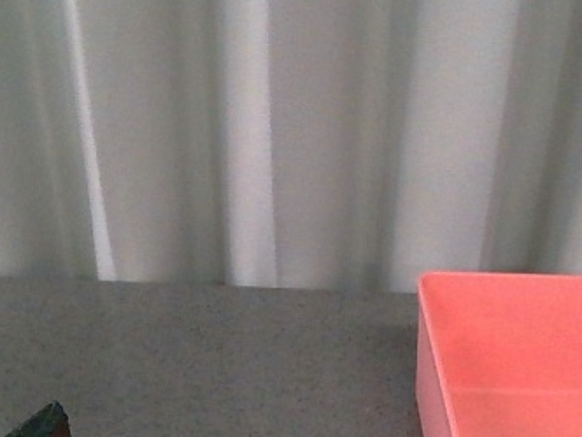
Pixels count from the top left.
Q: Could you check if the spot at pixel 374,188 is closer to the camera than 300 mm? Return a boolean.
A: False
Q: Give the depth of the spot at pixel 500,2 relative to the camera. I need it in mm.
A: About 573 mm
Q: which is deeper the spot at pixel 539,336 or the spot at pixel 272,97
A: The spot at pixel 272,97
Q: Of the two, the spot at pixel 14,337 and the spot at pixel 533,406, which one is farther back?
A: The spot at pixel 14,337
